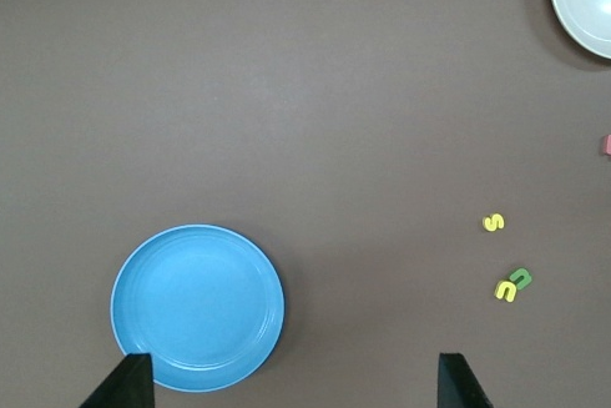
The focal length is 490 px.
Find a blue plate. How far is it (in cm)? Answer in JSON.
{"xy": [197, 302], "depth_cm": 57.9}
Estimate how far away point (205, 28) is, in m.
0.57
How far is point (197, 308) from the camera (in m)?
0.58
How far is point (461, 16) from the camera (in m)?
0.60
